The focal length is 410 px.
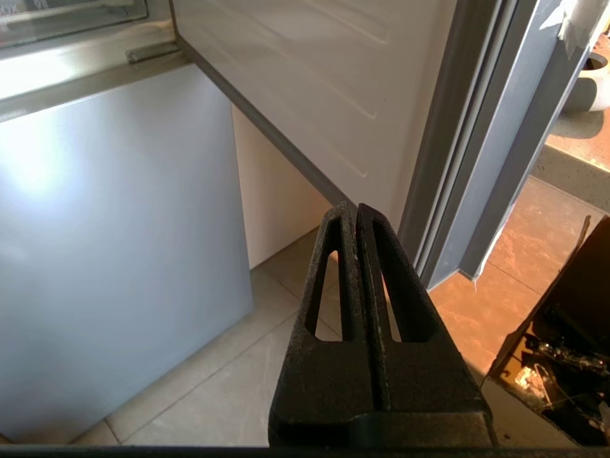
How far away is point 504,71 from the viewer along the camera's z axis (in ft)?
0.67

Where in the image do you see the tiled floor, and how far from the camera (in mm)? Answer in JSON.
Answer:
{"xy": [229, 394], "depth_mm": 1057}

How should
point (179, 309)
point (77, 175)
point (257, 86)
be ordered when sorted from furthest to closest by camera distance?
point (179, 309) > point (77, 175) > point (257, 86)

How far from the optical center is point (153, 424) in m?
1.01

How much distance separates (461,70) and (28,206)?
2.070ft

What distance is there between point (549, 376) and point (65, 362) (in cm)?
113.9

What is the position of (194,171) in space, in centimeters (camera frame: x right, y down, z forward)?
(-21.0, -10.9, 78.1)

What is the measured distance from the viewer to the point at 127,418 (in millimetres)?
1017

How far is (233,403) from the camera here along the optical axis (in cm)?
104.2

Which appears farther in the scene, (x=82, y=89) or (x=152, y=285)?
(x=152, y=285)

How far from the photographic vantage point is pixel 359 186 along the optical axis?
333 mm

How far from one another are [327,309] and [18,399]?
76.3cm

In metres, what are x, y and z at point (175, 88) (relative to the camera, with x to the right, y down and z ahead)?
(-0.210, -0.227, 0.664)

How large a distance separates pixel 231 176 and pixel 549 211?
1.28m

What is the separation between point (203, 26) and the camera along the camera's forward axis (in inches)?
21.67

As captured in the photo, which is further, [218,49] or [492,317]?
[492,317]

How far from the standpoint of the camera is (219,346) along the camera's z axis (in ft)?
3.77

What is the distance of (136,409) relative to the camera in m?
1.03
